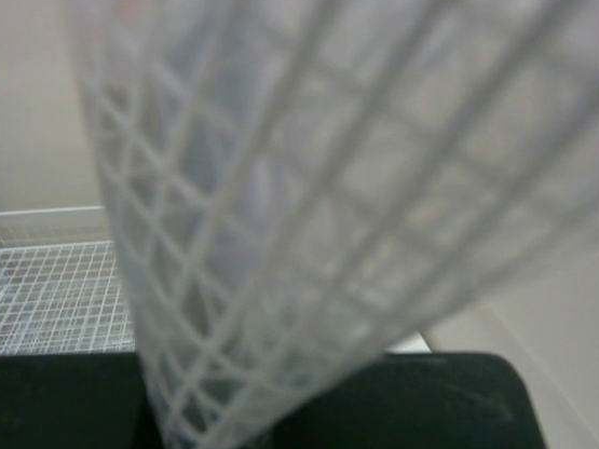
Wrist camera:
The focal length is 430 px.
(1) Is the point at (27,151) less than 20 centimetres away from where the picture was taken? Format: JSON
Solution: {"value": false}
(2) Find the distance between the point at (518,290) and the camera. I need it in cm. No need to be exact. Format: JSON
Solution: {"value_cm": 46}
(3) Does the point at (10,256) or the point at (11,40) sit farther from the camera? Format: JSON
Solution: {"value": "point at (10,256)"}
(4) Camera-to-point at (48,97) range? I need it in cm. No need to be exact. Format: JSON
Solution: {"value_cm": 41}
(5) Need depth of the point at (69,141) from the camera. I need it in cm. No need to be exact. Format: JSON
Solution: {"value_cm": 44}
